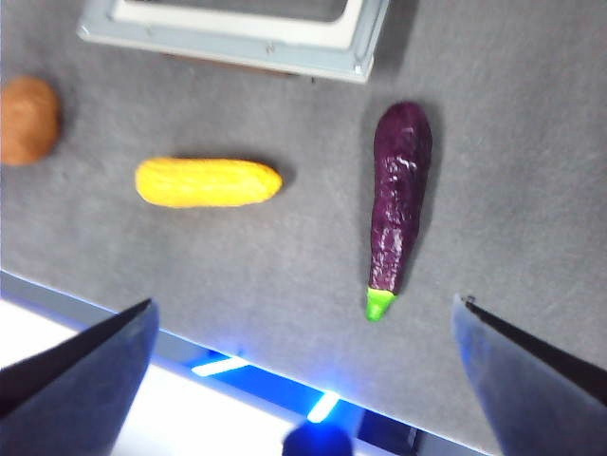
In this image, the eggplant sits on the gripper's right.
